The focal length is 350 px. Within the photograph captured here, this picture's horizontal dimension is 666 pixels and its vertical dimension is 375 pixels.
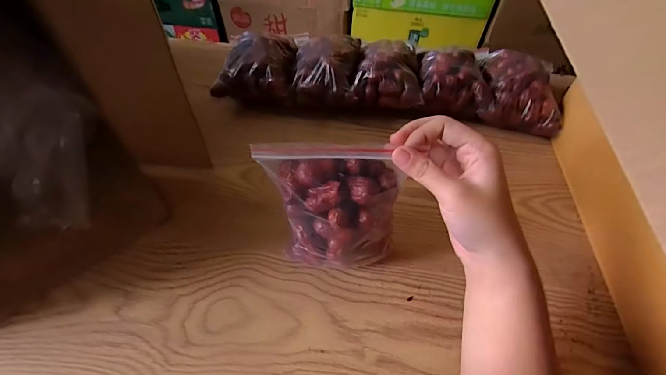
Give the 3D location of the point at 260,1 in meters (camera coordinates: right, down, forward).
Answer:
(-0.225, -0.577, 1.070)

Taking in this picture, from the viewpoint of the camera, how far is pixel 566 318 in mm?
358

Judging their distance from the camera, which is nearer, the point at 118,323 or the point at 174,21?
the point at 118,323

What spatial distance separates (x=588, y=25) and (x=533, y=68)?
0.772ft

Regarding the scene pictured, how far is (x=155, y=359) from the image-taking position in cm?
32.3

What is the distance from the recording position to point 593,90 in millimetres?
280

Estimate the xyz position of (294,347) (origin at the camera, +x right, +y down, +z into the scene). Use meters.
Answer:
(-0.037, 0.154, 0.332)

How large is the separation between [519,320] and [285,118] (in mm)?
430

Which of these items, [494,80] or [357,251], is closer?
[357,251]

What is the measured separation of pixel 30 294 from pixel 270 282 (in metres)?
0.242

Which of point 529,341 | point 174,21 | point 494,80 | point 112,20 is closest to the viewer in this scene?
point 529,341

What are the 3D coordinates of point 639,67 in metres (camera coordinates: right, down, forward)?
(0.228, -0.089, 0.257)

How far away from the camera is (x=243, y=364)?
32.4 centimetres

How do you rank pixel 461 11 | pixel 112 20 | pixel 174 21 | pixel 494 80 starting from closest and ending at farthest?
pixel 112 20 → pixel 494 80 → pixel 461 11 → pixel 174 21

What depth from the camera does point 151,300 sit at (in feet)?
1.165

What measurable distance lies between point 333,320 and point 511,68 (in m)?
0.456

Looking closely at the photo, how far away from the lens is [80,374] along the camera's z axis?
0.313m

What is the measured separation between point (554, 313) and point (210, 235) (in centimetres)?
38.7

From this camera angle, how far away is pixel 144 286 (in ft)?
1.196

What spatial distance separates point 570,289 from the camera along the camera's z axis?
37.5cm

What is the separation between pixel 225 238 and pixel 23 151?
0.256 metres

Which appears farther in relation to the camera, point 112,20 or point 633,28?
point 112,20

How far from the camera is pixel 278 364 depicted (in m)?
0.324
